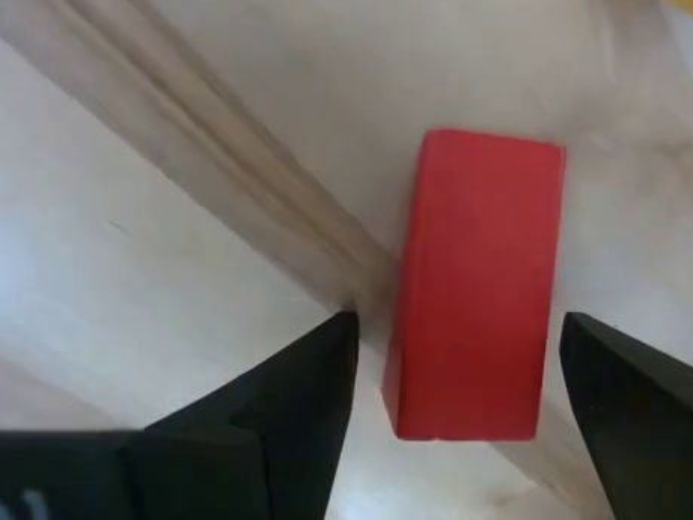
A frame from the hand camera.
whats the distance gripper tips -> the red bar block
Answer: About 1.9 centimetres.
